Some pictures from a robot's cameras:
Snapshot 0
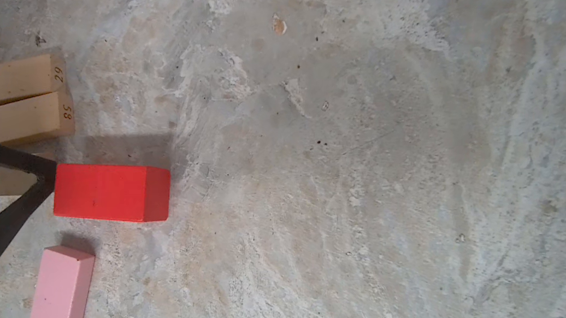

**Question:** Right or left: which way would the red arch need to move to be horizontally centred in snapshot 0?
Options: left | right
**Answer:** right

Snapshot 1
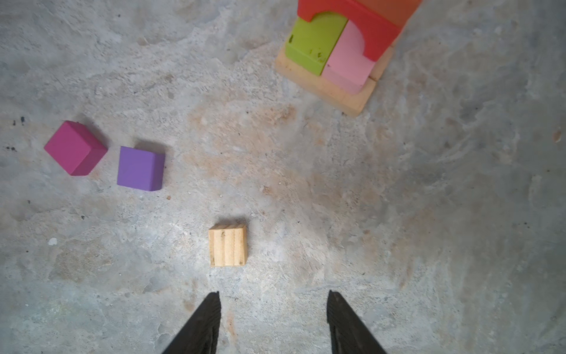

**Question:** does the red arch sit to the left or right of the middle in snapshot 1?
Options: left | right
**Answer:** right

